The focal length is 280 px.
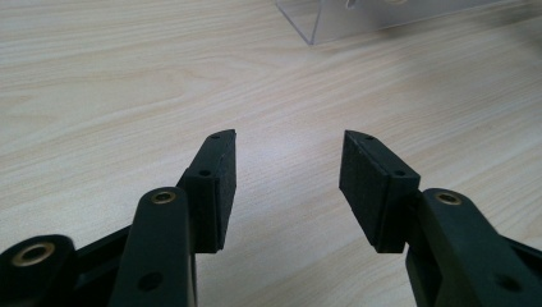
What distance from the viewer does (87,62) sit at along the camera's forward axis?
0.187 meters

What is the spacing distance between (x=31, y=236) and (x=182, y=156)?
0.076 m

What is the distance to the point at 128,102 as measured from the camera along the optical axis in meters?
0.172

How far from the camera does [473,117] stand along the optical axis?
0.201m

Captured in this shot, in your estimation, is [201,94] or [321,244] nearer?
[321,244]

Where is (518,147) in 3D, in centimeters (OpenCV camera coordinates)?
(17.1, -0.4, 19.0)

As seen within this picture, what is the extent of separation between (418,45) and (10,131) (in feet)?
0.984

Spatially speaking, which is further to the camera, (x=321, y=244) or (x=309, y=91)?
(x=309, y=91)

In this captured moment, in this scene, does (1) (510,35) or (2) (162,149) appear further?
(1) (510,35)

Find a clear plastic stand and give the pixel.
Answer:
(313, 26)

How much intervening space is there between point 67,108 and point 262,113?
0.386 feet

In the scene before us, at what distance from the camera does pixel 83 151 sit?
5.94 inches

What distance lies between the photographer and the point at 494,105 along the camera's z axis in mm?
211

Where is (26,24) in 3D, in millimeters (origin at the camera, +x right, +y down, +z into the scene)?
(-177, -93, 199)

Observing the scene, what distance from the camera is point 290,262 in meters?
0.132

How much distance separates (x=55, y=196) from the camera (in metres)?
0.136

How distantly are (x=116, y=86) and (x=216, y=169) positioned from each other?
13.7cm

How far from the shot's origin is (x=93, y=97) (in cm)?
17.1
